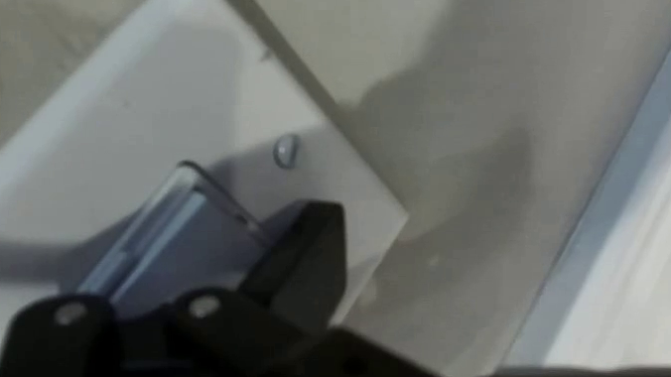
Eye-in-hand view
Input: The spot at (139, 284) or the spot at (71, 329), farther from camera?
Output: The spot at (139, 284) lies farther out.
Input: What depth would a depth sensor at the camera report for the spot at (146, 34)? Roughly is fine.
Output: Estimated at 125mm.
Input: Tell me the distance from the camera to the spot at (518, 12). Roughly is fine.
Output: Estimated at 194mm.
